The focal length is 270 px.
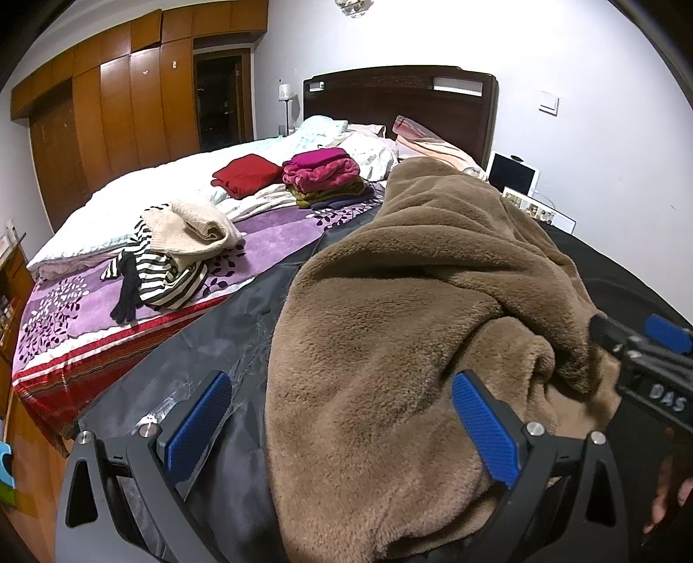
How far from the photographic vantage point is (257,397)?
0.154m

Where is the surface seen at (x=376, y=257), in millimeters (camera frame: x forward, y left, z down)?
(146, -19, -25)

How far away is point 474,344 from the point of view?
12.2 centimetres

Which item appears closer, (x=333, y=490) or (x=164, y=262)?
(x=333, y=490)

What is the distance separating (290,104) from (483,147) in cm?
196.1

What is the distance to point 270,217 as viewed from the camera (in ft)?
2.714

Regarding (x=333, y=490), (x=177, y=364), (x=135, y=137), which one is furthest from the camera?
(x=135, y=137)

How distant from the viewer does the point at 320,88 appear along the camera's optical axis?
64.25 inches

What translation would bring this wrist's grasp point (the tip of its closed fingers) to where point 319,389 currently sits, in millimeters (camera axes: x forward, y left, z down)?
(-22, 9, 1)

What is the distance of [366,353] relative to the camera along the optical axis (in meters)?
0.114

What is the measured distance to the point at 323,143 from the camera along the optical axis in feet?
4.007

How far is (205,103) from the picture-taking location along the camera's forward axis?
2.771m

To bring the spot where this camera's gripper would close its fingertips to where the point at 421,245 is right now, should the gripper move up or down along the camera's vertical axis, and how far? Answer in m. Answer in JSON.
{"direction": "up", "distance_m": 0.069}

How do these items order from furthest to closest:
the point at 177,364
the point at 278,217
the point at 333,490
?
the point at 278,217
the point at 177,364
the point at 333,490

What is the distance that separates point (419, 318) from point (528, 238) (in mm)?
295

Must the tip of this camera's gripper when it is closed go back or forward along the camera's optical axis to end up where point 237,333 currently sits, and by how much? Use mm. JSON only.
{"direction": "forward", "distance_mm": 62}

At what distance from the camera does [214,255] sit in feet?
2.127

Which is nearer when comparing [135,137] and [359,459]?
[359,459]

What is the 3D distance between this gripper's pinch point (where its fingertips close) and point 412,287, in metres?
0.059

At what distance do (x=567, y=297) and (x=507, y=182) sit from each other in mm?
938

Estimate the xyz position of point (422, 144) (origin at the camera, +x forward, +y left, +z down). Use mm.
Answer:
(1059, -374, -735)

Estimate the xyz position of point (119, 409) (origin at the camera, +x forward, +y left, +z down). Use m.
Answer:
(0.132, 0.155, 0.073)

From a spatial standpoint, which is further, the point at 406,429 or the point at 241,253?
the point at 241,253

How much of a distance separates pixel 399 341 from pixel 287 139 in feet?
5.092

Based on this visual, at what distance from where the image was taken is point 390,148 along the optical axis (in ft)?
3.833

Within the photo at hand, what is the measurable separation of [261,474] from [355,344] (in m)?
0.085

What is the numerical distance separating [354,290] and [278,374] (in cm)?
5.6
